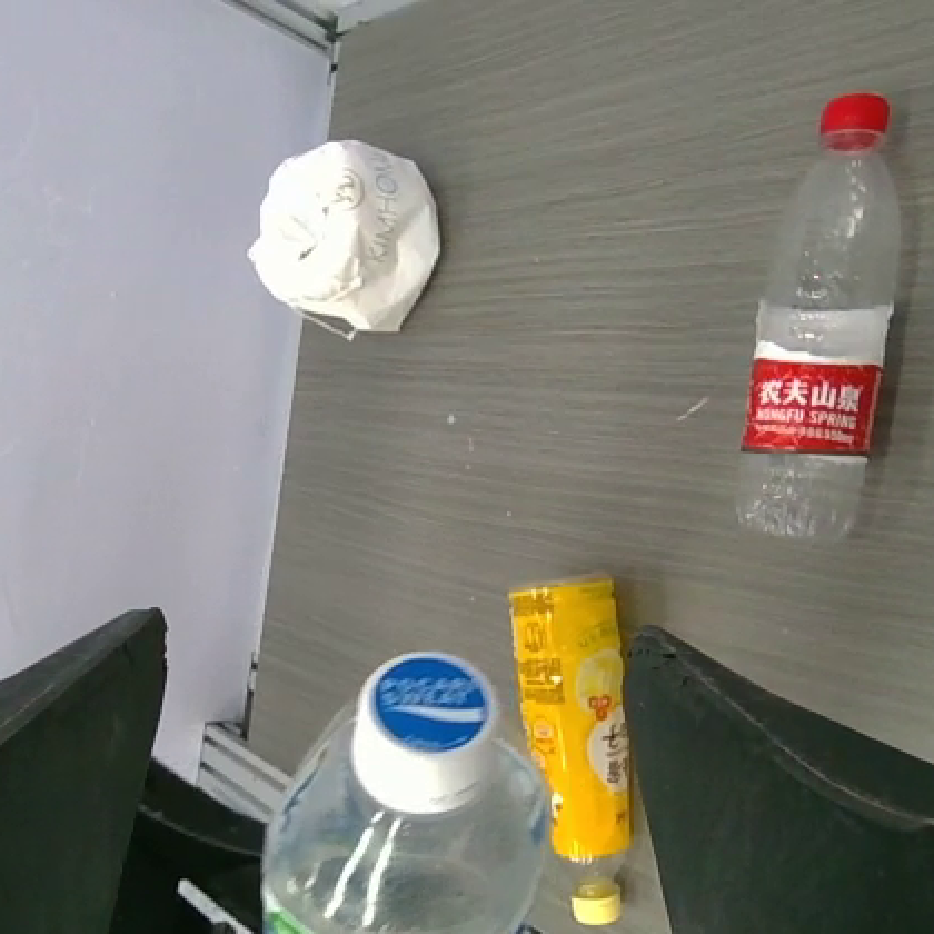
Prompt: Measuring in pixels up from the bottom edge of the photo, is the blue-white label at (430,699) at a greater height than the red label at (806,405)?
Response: no

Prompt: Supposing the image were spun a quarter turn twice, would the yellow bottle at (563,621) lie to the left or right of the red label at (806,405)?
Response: right

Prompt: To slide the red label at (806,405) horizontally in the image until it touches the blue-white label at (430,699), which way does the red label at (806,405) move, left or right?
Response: left

